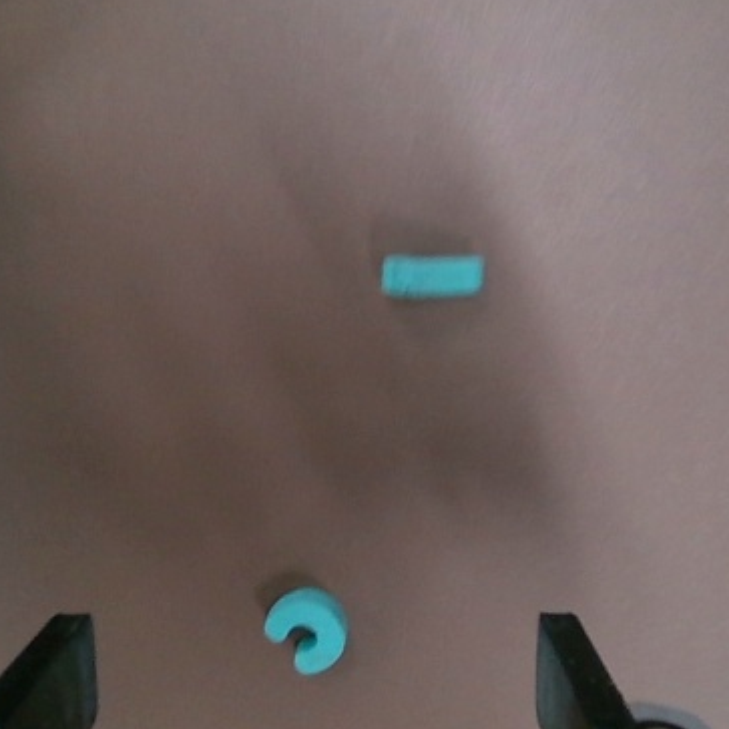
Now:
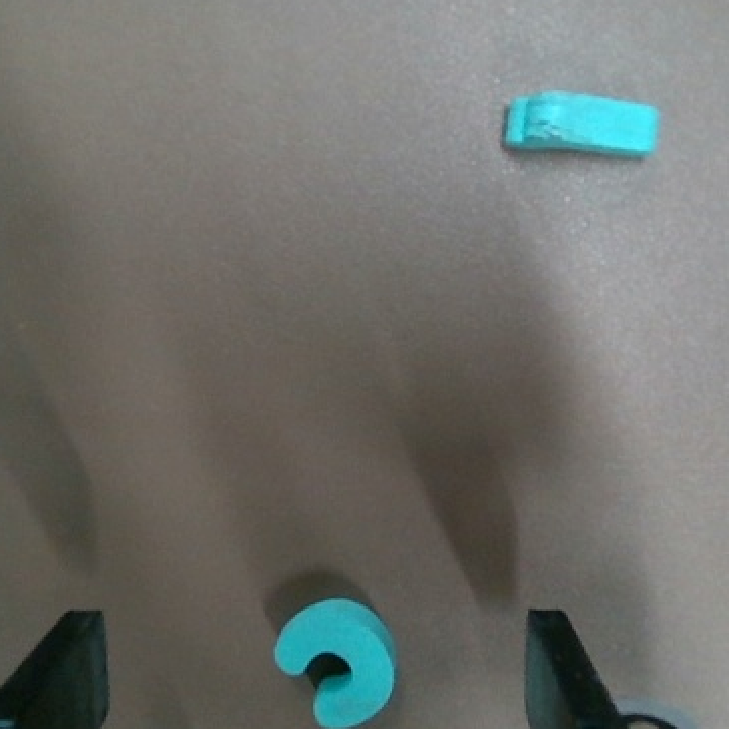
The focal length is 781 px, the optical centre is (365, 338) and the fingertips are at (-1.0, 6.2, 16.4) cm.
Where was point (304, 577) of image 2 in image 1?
[280, 576]
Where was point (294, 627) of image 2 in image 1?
[276, 609]
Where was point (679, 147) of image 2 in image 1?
[501, 280]
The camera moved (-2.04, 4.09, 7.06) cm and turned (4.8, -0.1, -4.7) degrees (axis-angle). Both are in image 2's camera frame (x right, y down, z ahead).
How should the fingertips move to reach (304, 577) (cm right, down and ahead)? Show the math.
Match in image 1: (280, 576)
Lens distortion: small
Corrected for the turn = (280, 576) rotated by (-4.8, 0.1, 4.7) degrees = (256, 641)
Parallax in y = 641 - 577 = 64 px
Pixels from centre = 641 - 338 = 303 px
Depth = (focal length · move down - pixels from centre · move ahead) / parallax = (781 · 4.09 - 303 · 7.06) / 64 = (3194.29 - 2139.18) / 64 = 1055.11 / 64 = 16.5 cm
Right of the camera = (x - centre x) · depth / focal length = (304 - 365) · 16.5 / 781 = -1.3 cm
Down from the camera = (y - centre y) · depth / focal length = (577 - 338) · 16.5 / 781 = 5.0 cm
Offset = (right, down, depth) - fingertips = (-1.3, 5.0, 16.5) - (-1.0, 6.2, 16.4) = (-0.3, -1.2, 0.1) cm
If I closed now, would that point be between the fingertips? maybe
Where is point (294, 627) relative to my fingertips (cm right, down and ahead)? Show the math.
Match in image 1: (276, 609)
Lens distortion: small
Corrected for the turn = (276, 609) rotated by (-4.8, 0.1, 4.7) degrees = (249, 676)
Parallax in y = 676 - 627 = 49 px
Pixels from centre = 676 - 338 = 338 px
Depth = (focal length · move down - pixels from centre · move ahead) / parallax = (781 · 4.09 - 338 · 7.06) / 49 = (3194.29 - 2386.28) / 49 = 808.01 / 49 = 16.5 cm
Right of the camera = (x - centre x) · depth / focal length = (294 - 365) · 16.5 / 781 = -1.5 cm
Down from the camera = (y - centre y) · depth / focal length = (627 - 338) · 16.5 / 781 = 6.1 cm
Offset = (right, down, depth) - fingertips = (-1.5, 6.1, 16.5) - (-1.0, 6.2, 16.4) = (-0.5, -0.1, 0.1) cm
If I closed now, would that point be between the fingertips? yes
